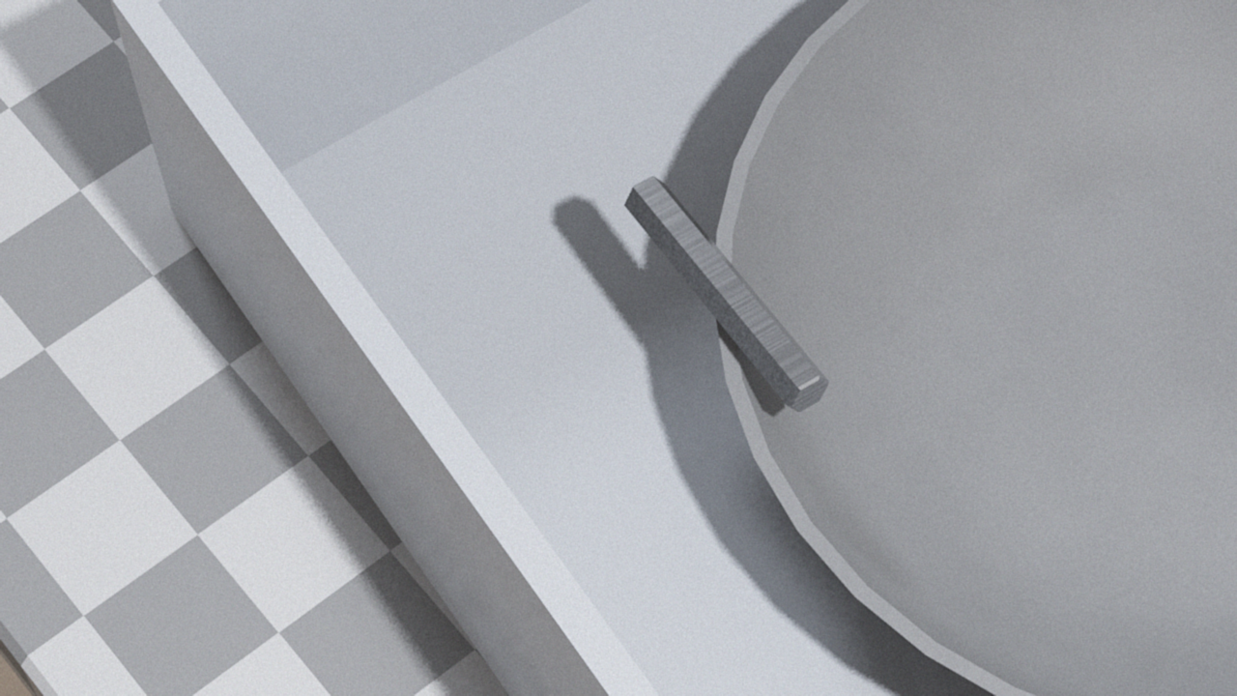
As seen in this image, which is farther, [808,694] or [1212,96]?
[1212,96]

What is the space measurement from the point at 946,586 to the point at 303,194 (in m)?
0.158

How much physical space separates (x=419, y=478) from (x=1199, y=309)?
0.544 ft

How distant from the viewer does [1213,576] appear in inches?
20.39

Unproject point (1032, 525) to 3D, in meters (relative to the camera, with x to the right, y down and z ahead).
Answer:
(0.079, 0.034, 0.523)

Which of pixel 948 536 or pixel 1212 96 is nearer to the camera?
pixel 948 536

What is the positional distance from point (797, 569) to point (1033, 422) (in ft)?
0.180

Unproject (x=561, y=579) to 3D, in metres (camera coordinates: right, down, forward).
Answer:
(-0.009, 0.037, 0.445)

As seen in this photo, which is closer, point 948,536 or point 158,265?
point 948,536

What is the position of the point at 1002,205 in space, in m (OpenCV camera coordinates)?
(0.077, -0.029, 0.556)

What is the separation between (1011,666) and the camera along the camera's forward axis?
486mm

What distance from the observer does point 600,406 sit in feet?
1.776

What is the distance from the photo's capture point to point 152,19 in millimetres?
499

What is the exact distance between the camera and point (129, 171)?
0.572 meters

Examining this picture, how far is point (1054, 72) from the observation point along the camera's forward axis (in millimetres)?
559

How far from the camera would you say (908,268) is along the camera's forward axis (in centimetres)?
54.6

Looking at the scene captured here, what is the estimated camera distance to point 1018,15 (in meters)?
0.555

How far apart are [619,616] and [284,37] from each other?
12.9 centimetres

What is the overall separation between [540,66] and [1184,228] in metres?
0.137

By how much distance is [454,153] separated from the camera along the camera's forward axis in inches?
22.44

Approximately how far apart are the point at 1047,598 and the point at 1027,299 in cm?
6.6
